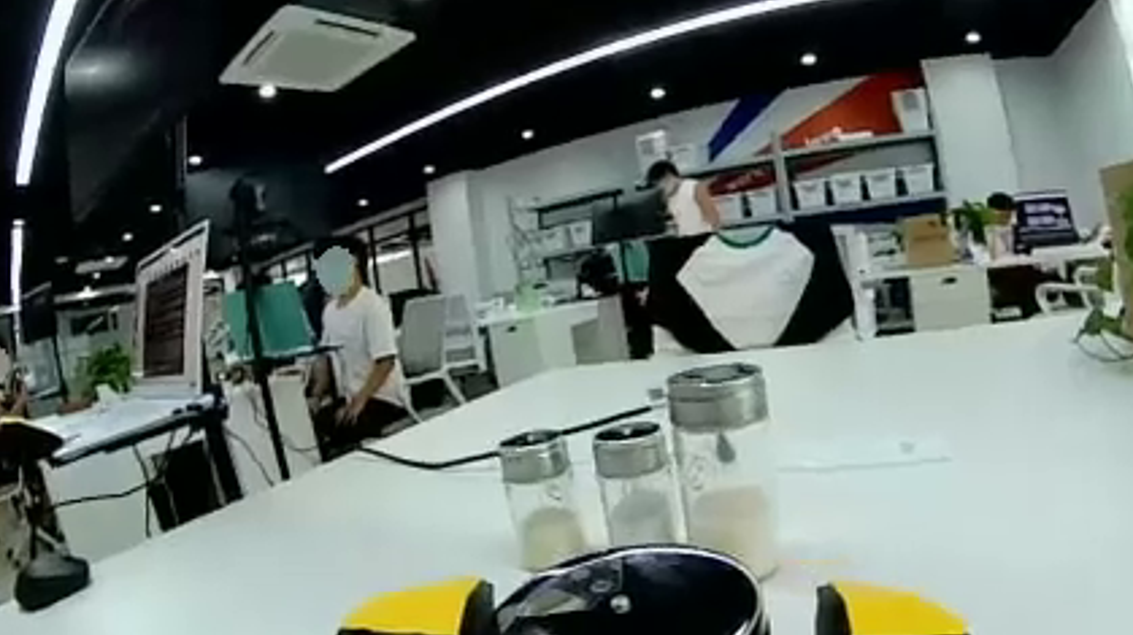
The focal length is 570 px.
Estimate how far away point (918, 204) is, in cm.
439.1
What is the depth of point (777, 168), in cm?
485.3
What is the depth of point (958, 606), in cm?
23.0
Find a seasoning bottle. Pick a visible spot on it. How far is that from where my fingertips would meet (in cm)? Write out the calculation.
Where the fingertips would meet: at (701, 564), depth ≈ 12.8 cm
Seasoning bottle: at (717, 401), depth ≈ 28.6 cm
Forward = object depth − fingertip depth = 28.6 − 12.8 = 15.8 cm
Right of the fingertips ≈ 2.1 cm
Down from the fingertips ≈ -2.0 cm
Straight-line distance = √(forward² + right² + down²) = √(15.8² + 2.1² + (-2.0)²) = 16.1 cm
